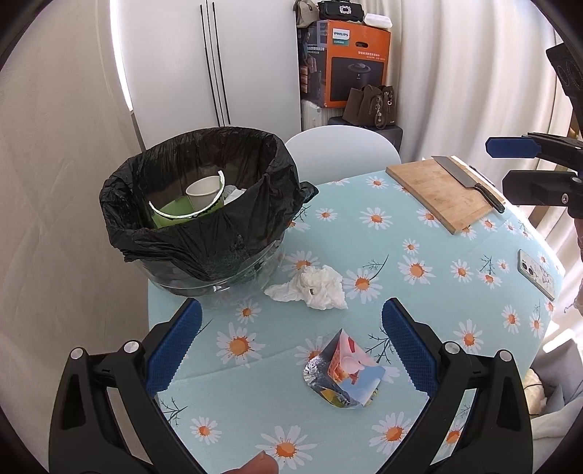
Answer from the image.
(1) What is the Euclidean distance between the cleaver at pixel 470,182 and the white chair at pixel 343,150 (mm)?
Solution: 398mm
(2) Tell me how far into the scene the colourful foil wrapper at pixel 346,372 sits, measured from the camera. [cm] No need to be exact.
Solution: 22cm
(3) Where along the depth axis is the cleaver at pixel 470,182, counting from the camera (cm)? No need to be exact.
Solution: 48cm
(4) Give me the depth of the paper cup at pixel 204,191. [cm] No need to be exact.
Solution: 32cm
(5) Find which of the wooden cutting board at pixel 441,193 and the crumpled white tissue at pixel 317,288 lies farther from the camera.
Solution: The wooden cutting board
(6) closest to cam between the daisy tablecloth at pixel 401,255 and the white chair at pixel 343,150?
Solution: The daisy tablecloth
